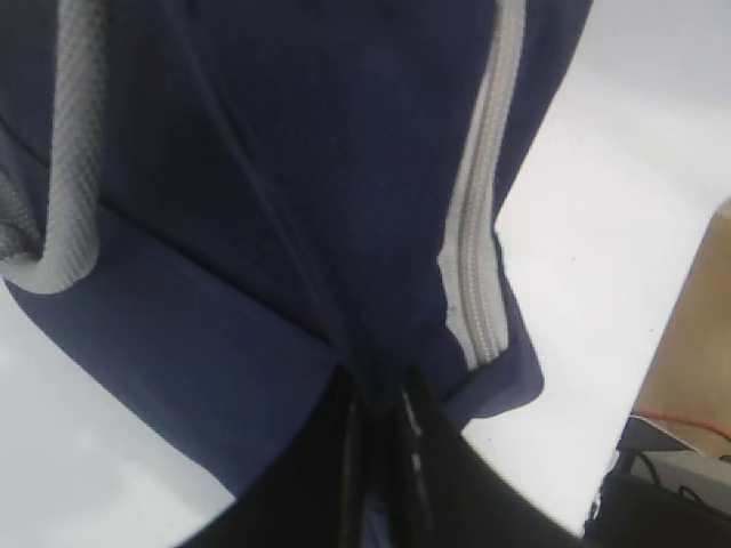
What's the depth of the tan board at (692, 332) in this frame in centimeters? about 107.2 cm
Does pixel (513, 512) lie beyond 4 cm of the camera? (yes/no) yes
Say the depth of pixel (698, 307). Give it in centimeters. about 108.8 cm
